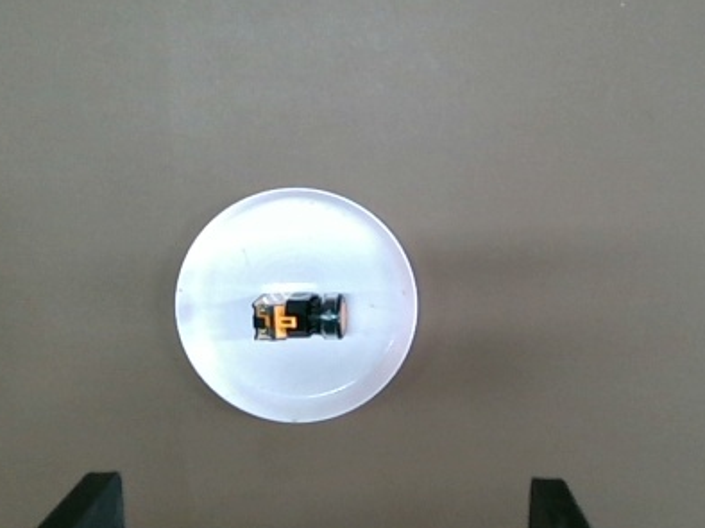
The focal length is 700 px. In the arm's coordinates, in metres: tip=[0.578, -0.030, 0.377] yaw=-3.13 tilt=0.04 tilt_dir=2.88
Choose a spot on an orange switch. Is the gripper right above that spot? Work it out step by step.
Orange switch: pixel (297, 317)
Where the gripper would land: (338, 257)
Offset right in the picture: about -0.030 m
Offset up in the picture: about -0.039 m
Picture right, in the arm's axes = (cos(yaw), sin(yaw)) = (cos(-3.13), sin(-3.13)) = (-1.000, -0.012)
Picture up, in the arm's axes = (-sin(yaw), cos(yaw)) = (0.012, -1.000)
Move = offset right * picture right + offset up * picture up = -0.030 * (-1.000, -0.012) + (-0.039) * (0.012, -1.000) = (0.030, 0.039) m
Goal = tip + move = (0.578, -0.030) + (0.030, 0.039) = (0.608, 0.009) m
Length of the move = sqrt(0.030^2 + 0.039^2) = 0.049 m
Lined up (within 0.02 m)? 0.049 >= 0.02, so no
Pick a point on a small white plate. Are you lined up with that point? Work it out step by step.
Small white plate: pixel (297, 383)
Where the gripper would land: (338, 257)
Offset right in the picture: about -0.035 m
Offset up in the picture: about -0.102 m
Picture right, in the arm's axes = (cos(yaw), sin(yaw)) = (cos(-3.13), sin(-3.13)) = (-1.000, -0.012)
Picture up, in the arm's axes = (-sin(yaw), cos(yaw)) = (0.012, -1.000)
Move = offset right * picture right + offset up * picture up = -0.035 * (-1.000, -0.012) + (-0.102) * (0.012, -1.000) = (0.034, 0.102) m
Goal = tip + move = (0.578, -0.030) + (0.034, 0.102) = (0.612, 0.072) m
Length of the move = sqrt(0.034^2 + 0.102^2) = 0.108 m
Lined up (within 0.02 m)? 0.108 >= 0.02, so no
